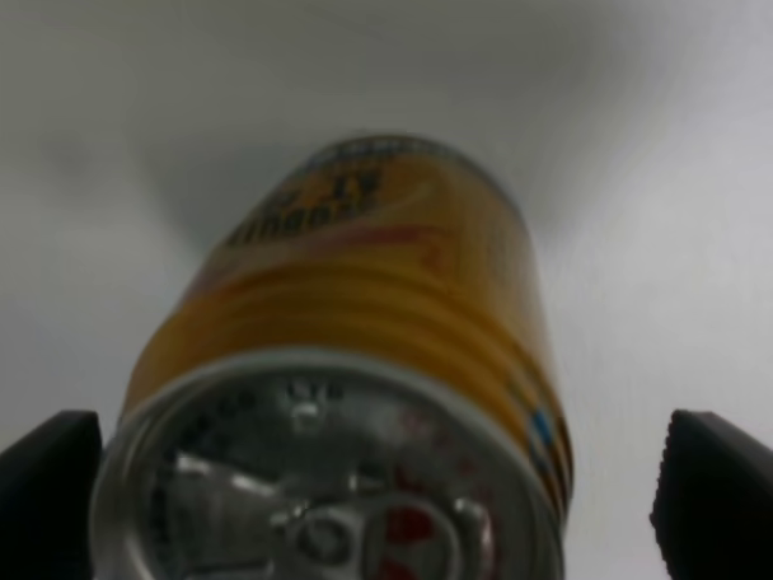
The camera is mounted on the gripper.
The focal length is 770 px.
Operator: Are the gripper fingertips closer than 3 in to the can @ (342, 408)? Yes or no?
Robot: yes
